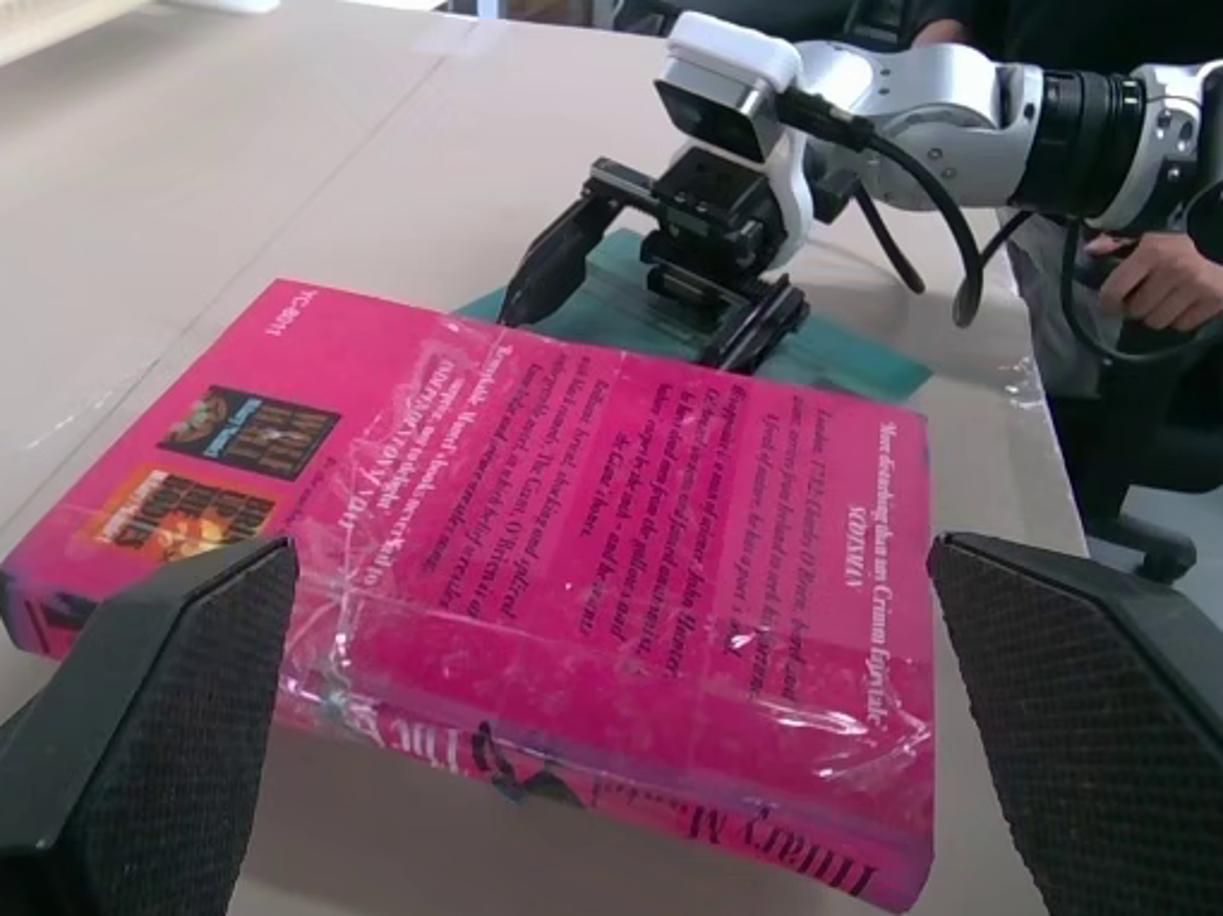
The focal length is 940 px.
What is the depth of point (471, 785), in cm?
23.9
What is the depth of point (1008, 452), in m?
0.371
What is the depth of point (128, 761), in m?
0.063
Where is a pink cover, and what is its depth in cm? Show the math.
Position in the image: (617, 583)
Endpoints: (130, 431), (932, 671)
Span in the image = √((932 − 130)² + (671 − 431)²) = 837 px
Physical span ≈ 21.2 cm
Depth = focal length × physical span ÷ span in the image = 940 × 21.2 ÷ 837 = 23.8 cm
